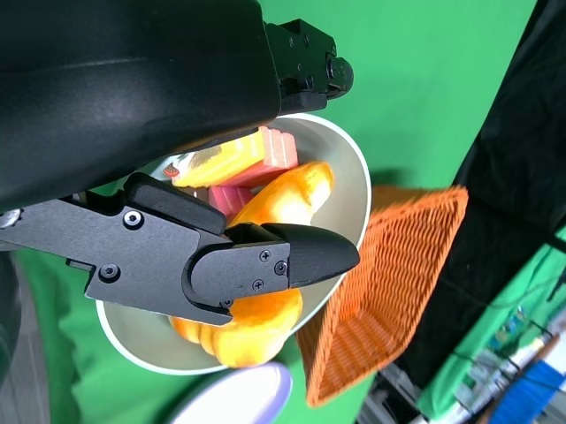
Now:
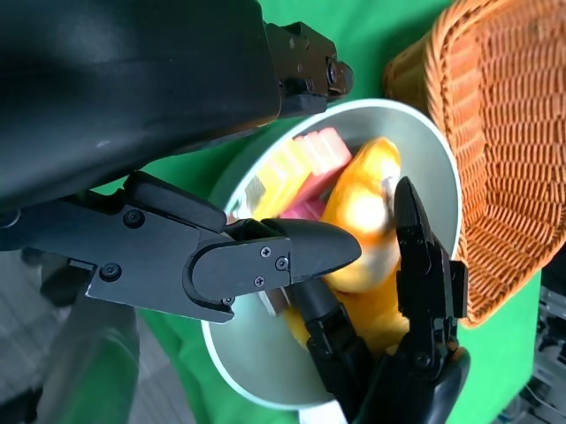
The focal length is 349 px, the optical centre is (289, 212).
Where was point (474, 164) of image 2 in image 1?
[360, 280]
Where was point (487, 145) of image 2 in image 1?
[374, 269]
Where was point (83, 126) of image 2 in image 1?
on the gripper
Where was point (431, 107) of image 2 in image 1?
hidden
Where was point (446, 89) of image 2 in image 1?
hidden
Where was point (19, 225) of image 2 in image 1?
on the gripper
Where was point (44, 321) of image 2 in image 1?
out of view
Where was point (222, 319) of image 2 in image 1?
on the gripper
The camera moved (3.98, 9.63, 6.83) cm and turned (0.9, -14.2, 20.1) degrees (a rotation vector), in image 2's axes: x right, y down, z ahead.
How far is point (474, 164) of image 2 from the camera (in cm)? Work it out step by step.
In image 1: (360, 280)
Lens distortion: small
With the camera's turn undone = (360, 280) rotated by (-0.9, 14.2, -20.1) degrees = (478, 245)
Disparity in y = 245 - 164 = 81 px
Pixels from centre = 245 - 212 = 33 px
Depth = (focal length * move down - pixels from centre * move ahead) / disparity = (349 * 9.63 - 33 * 6.83) / 81 = (3360.87 - 225.39) / 81 = 3135.48 / 81 = 38.7 cm
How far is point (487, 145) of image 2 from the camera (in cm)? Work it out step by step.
In image 1: (374, 269)
Lens distortion: small
With the camera's turn undone = (374, 269) rotated by (-0.9, 14.2, -20.1) degrees = (490, 228)
Disparity in y = 228 - 145 = 83 px
Pixels from centre = 228 - 212 = 16 px
Depth = (focal length * move down - pixels from centre * move ahead) / disparity = (349 * 9.63 - 16 * 6.83) / 83 = (3360.87 - 109.28) / 83 = 3251.59 / 83 = 39.2 cm
